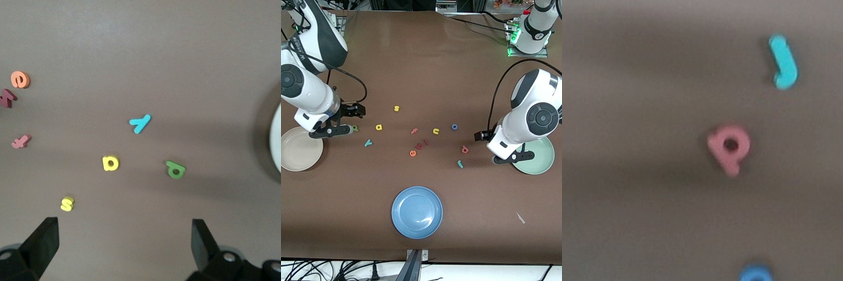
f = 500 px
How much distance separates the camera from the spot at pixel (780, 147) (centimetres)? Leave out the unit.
35.0
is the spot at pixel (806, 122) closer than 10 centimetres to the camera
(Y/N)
N
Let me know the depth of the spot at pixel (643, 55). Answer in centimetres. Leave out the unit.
31.6
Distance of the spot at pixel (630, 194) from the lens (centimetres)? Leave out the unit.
35.1
